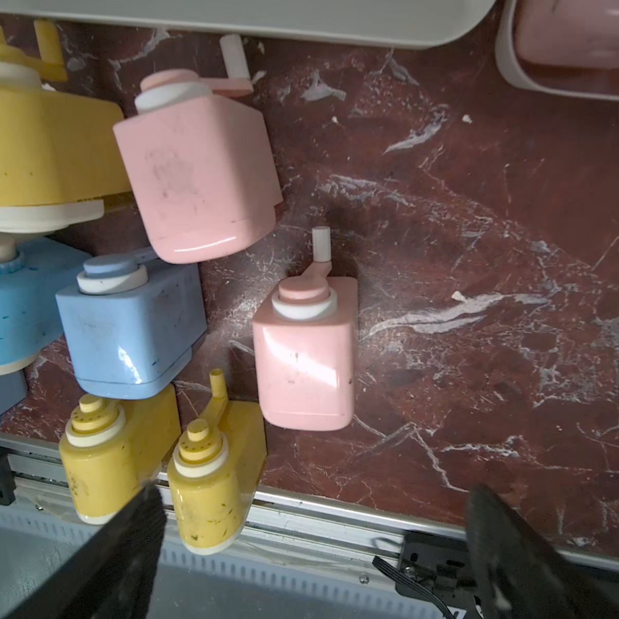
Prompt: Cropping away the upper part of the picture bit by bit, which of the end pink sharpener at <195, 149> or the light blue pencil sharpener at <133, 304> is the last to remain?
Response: the light blue pencil sharpener

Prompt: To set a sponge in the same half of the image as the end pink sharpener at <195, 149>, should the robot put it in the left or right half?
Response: left

